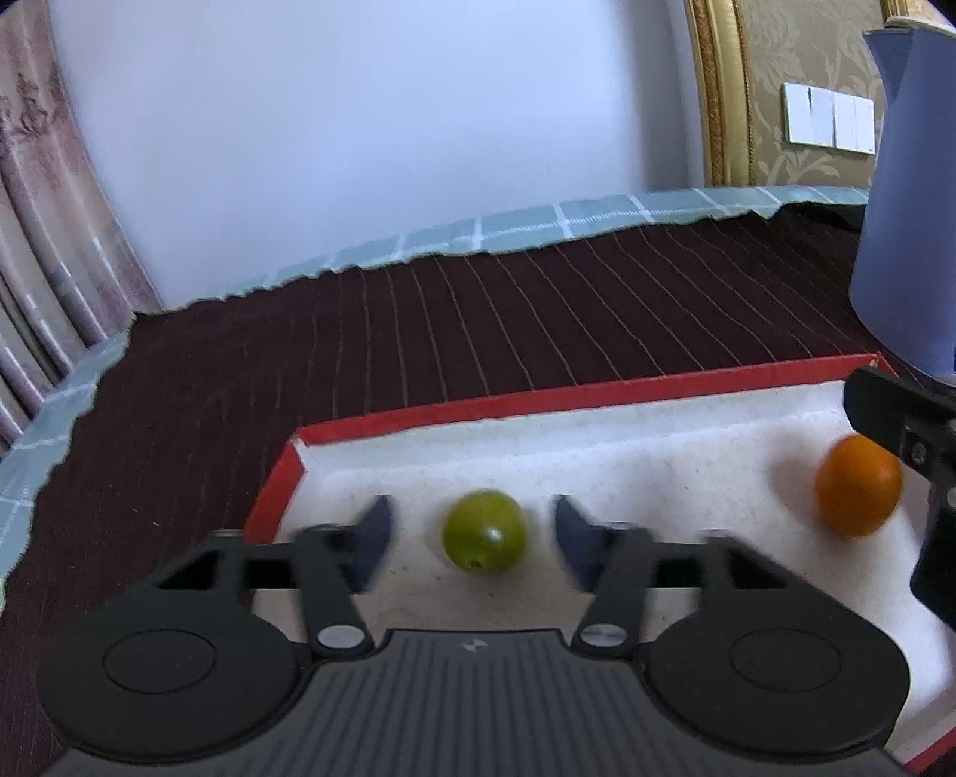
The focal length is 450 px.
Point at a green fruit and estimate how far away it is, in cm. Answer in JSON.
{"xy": [483, 535], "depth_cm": 16.2}
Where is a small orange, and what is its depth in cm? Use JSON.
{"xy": [844, 484], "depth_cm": 13.2}
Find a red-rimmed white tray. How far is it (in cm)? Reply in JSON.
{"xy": [679, 457], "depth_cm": 19.2}
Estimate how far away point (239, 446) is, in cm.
27.5
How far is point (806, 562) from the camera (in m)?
0.137
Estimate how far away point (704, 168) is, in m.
0.506
